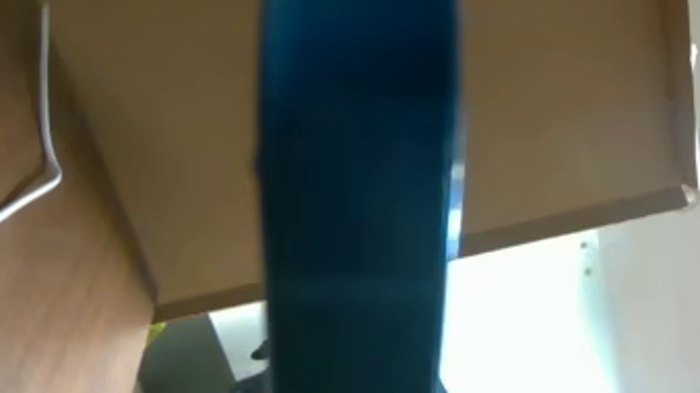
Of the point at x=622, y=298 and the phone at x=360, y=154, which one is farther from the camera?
point at x=622, y=298
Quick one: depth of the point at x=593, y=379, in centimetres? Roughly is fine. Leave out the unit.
309
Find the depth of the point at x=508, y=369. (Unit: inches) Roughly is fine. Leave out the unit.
120
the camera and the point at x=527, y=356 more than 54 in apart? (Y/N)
Y
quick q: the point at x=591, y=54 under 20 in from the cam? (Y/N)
N
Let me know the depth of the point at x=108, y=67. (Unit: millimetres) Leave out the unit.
830
